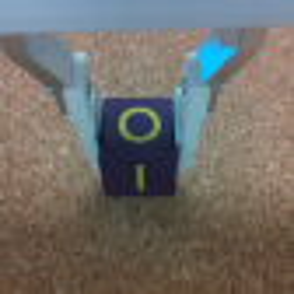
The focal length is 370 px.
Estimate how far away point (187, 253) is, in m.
0.19
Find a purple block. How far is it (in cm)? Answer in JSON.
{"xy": [127, 166], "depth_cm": 18.4}
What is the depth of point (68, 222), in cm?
19.7
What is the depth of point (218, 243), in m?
0.19
